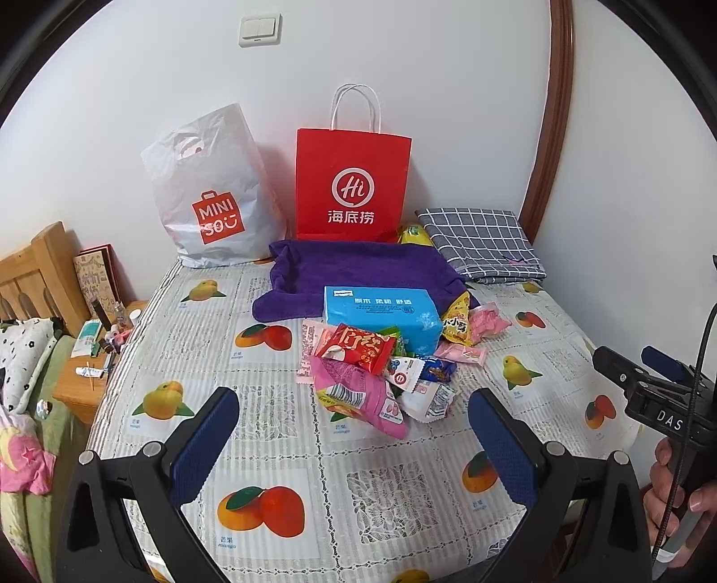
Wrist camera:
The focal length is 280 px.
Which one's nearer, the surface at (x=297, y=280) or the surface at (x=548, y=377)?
the surface at (x=548, y=377)
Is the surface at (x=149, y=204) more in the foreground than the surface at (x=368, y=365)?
no
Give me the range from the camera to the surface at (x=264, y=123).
47.2 centimetres
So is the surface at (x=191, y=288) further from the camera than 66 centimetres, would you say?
no
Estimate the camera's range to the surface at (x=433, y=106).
49.8 centimetres
